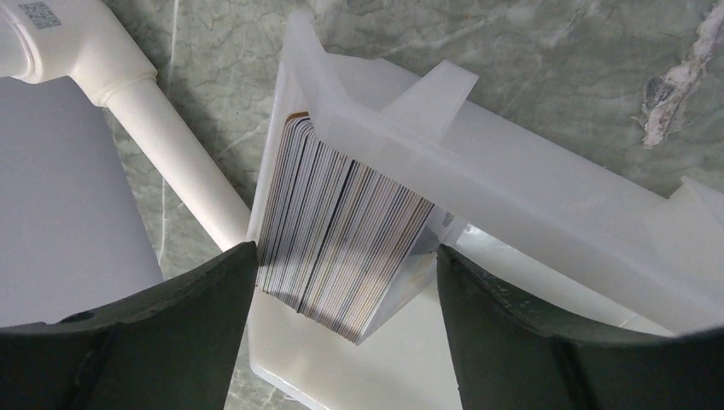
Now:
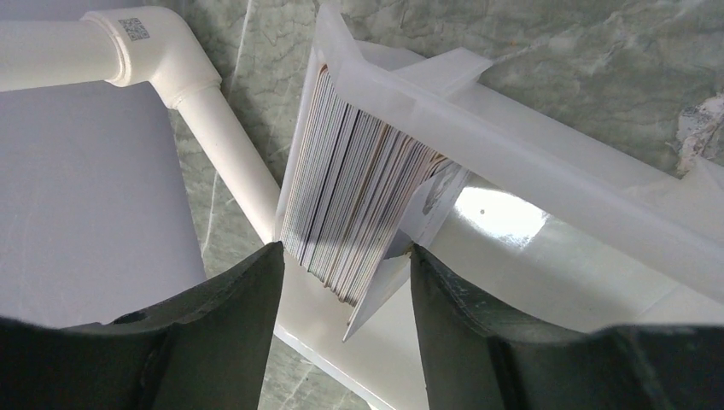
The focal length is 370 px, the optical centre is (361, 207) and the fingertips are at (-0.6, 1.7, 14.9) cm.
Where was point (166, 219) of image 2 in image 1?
[113, 228]
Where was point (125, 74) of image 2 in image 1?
[36, 69]
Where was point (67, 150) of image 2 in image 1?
out of view
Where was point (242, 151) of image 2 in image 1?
[185, 150]
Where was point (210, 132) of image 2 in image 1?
[148, 131]
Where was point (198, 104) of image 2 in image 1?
[131, 100]
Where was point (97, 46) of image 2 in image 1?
out of view
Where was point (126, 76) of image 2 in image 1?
[37, 71]
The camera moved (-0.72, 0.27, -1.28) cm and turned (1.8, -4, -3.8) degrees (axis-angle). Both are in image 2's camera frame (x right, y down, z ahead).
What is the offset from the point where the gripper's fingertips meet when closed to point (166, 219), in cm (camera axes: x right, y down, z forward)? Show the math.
In image 1: (113, 228)
Lens distortion: small
With the camera's turn undone = (113, 228) rotated by (-1.8, 4, 3.8) degrees = (147, 224)
Disparity in x = 147 − 166 = -19 px
Pixels from centre = 147 − 361 = -214 px
Depth = (focal length × move right − pixels from centre × move ahead) ÷ disparity = (370 × (-0.72) − (-214) × (-1.28)) ÷ (-19) = (-266.4 − 273.92) ÷ (-19) = -540.32 ÷ (-19) = 28.4 cm
Right of the camera ≈ -15.1 cm
Down from the camera ≈ 1.0 cm
Offset = (right, down, depth) − fingertips = (-15.1, 1.0, 28.4) − (-0.6, 1.7, 14.9) = (-14.5, -0.7, 13.5) cm
Is that point where the fingertips would close? no
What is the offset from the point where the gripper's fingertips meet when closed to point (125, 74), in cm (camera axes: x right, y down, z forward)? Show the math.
In image 1: (36, 69)
Lens distortion: small
With the camera's turn undone = (36, 69) rotated by (-1.8, 4, 3.8) degrees = (91, 70)
Disparity in x = 91 − 125 = -34 px
Pixels from centre = 91 − 361 = -270 px
Depth = (focal length × move right − pixels from centre × move ahead) ÷ disparity = (370 × (-0.72) − (-270) × (-1.28)) ÷ (-34) = (-266.4 − 345.6) ÷ (-34) = -612 ÷ (-34) = 18.0 cm
Right of the camera = (x − centre x) × depth ÷ focal length = (125 − 361) × 18.0 ÷ 370 = -11.5 cm
Down from the camera = (y − centre y) × depth ÷ focal length = (74 − 207) × 18.0 ÷ 370 = -6.5 cm
Offset = (right, down, depth) − fingertips = (-11.5, -6.5, 18.0) − (-0.6, 1.7, 14.9) = (-10.9, -8.2, 3.1) cm
Is that point where the fingertips would close? no
